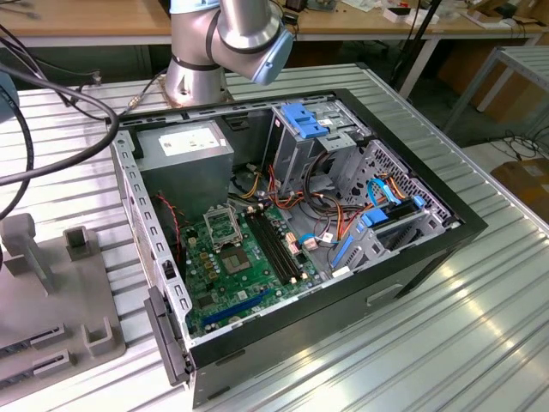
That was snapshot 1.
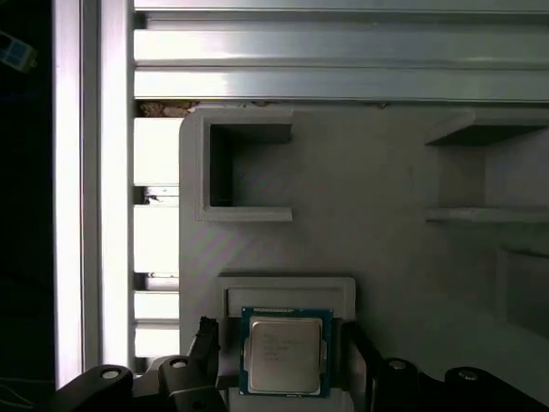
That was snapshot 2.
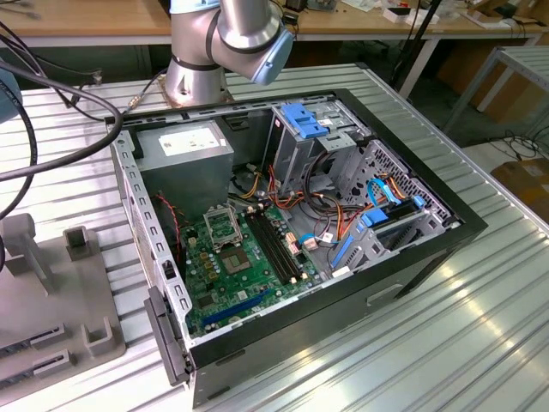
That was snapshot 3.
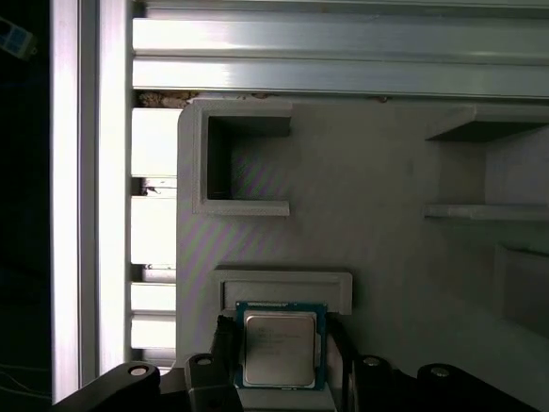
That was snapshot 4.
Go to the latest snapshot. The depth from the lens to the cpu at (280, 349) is 152 mm.
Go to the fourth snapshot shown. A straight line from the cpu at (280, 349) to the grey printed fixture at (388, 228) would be 70 mm long.
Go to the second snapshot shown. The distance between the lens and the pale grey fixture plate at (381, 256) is 166 mm.
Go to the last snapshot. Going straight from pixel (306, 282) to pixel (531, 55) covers 144 mm.
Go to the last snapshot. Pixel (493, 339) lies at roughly 167 mm from the camera.
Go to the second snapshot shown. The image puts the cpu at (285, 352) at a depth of 151 mm.
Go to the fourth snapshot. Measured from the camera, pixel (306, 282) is 155 mm away.
